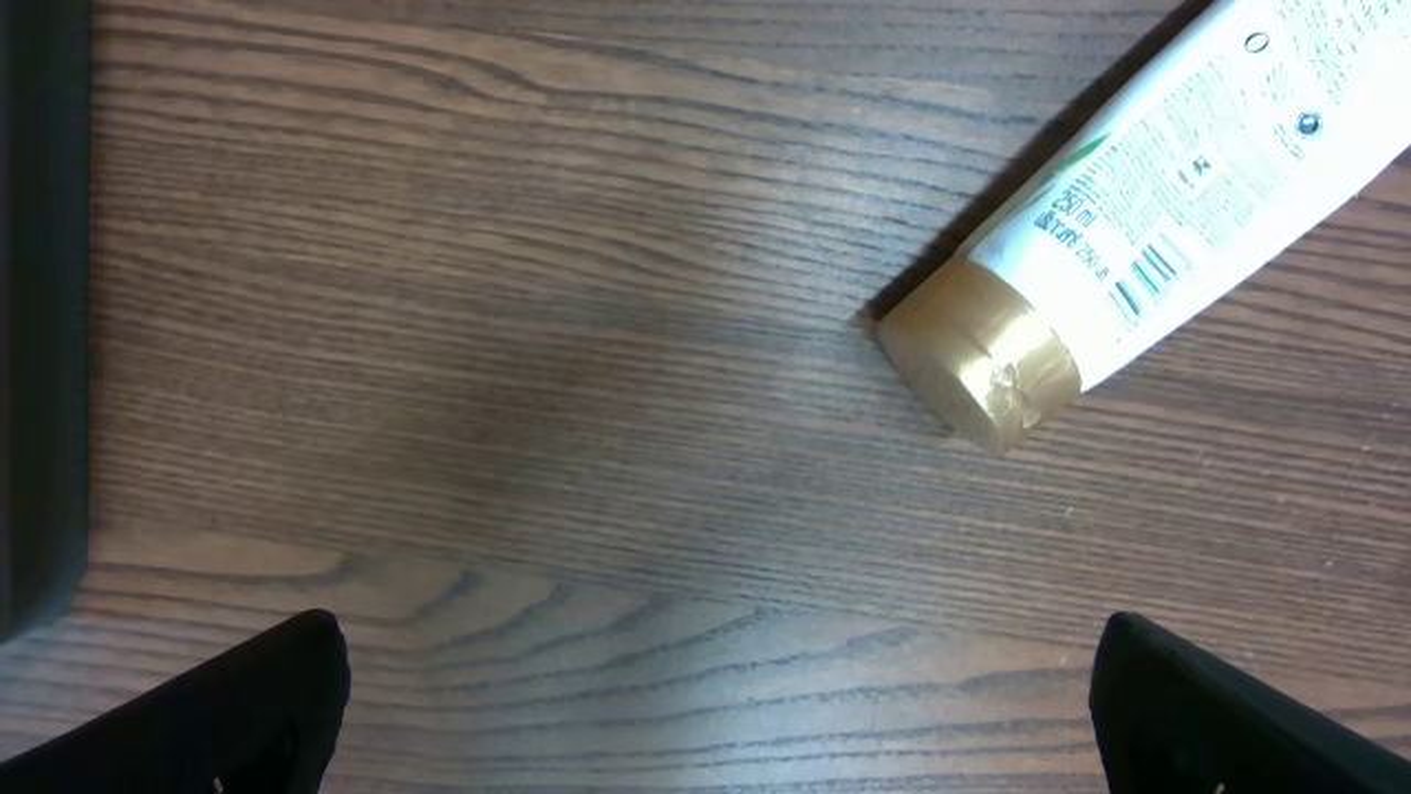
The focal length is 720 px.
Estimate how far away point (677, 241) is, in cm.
21.4
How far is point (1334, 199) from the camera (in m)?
0.180
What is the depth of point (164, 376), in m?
0.225
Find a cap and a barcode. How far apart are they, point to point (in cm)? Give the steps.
Cap: at (973, 345), depth ≈ 17.2 cm
Barcode: at (1138, 294), depth ≈ 16.9 cm
Difference in the image plane ≈ 4.1 cm
Depth difference = 17.2 − 16.9 = 0.3 cm
Straight-line distance = √(difference in the image plane² + depth difference²) = √(4.1² + 0.3²) = 4.1 cm
